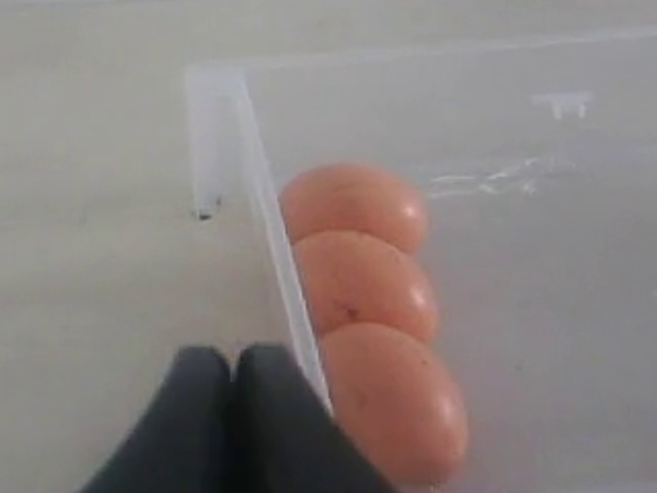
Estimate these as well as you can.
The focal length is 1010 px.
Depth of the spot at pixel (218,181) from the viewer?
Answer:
approx. 0.392 m
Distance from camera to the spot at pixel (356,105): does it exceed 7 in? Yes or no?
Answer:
yes
